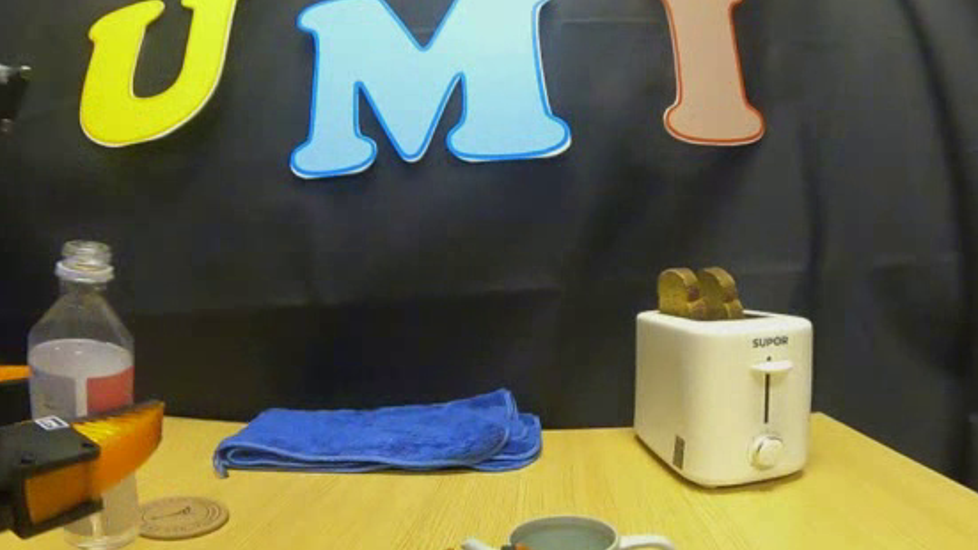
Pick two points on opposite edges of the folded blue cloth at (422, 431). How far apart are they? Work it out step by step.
Real size ≈ 34.8 cm
Edges: (234, 433), (542, 431)
Apparent size = √((542 - 234)² + (433 - 431)²) = 308 px
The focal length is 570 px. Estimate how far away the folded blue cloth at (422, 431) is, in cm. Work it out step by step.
Depth = focal length · real size / apparent size = 570 · 34.8 / 308 = 64.4 cm
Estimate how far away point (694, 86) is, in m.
0.663
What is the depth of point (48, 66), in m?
0.663
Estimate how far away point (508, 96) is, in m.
0.665
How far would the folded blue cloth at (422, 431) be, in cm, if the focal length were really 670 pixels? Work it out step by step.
Depth = focal length · real size / apparent size = 670 · 34.8 / 308 = 75.7 cm
